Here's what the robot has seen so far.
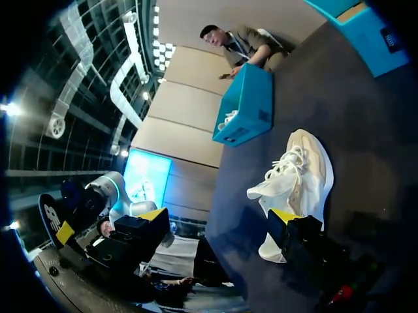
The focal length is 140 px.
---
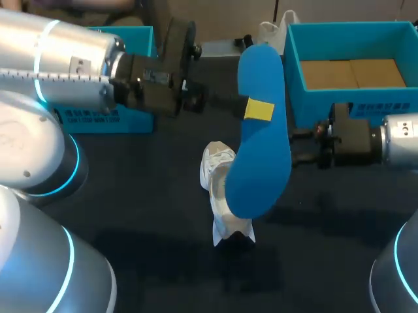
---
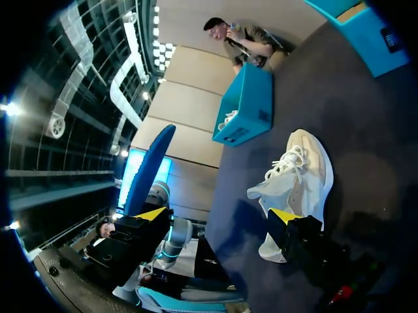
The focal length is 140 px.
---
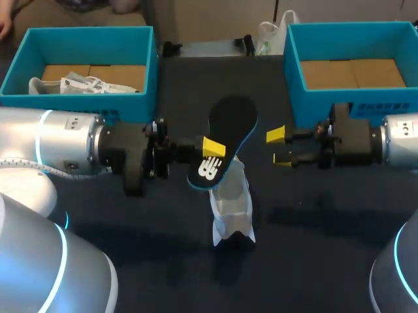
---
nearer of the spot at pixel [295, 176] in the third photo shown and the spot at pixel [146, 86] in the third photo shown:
spot at pixel [295, 176] in the third photo shown
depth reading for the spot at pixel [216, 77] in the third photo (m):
2.4
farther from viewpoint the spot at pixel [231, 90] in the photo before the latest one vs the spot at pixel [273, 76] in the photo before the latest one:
spot at pixel [231, 90] in the photo before the latest one
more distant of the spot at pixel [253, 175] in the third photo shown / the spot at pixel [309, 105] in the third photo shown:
spot at pixel [253, 175] in the third photo shown
